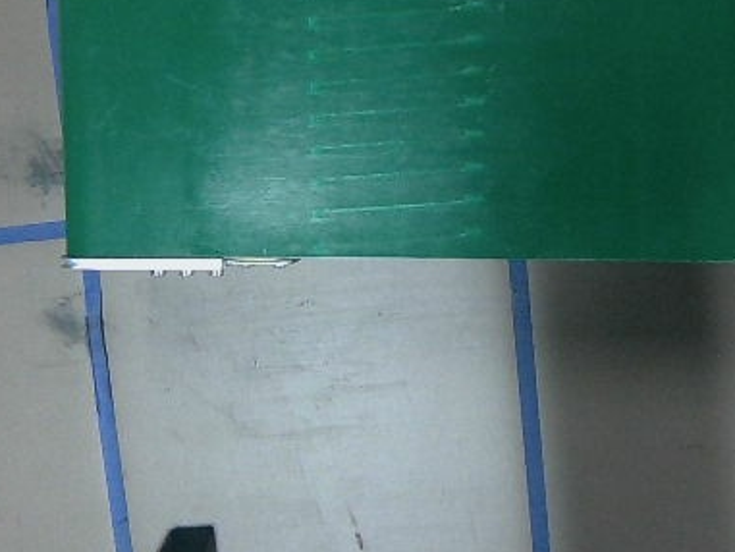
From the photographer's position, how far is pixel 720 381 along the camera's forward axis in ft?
1.587

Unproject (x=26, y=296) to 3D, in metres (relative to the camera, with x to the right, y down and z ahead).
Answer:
(-0.195, 0.011, 0.525)

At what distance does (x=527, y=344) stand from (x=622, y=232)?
0.107 metres

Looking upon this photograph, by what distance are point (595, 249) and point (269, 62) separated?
0.176 meters

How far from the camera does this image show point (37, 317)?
1.725ft

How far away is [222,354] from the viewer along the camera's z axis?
0.516 meters

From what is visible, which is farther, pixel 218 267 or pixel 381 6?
pixel 218 267

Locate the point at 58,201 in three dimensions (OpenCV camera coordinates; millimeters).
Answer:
(-174, -42, 513)

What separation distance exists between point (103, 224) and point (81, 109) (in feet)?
0.185

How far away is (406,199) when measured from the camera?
16.46 inches

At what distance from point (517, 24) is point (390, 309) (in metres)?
0.176

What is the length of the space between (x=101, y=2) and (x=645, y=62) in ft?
0.842

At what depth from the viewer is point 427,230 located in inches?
16.46

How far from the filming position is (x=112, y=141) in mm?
432

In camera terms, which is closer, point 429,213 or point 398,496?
point 429,213

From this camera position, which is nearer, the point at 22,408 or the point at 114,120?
the point at 114,120

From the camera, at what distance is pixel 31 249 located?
1.706 ft

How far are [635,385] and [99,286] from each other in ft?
1.005

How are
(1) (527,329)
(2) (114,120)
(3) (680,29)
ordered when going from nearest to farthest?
(3) (680,29)
(2) (114,120)
(1) (527,329)

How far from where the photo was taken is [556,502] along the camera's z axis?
19.91 inches

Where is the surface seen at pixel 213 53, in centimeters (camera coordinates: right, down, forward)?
(-7.3, -10.5, 42.0)

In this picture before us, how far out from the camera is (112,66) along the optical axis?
16.79 inches

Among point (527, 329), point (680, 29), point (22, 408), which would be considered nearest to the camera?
point (680, 29)
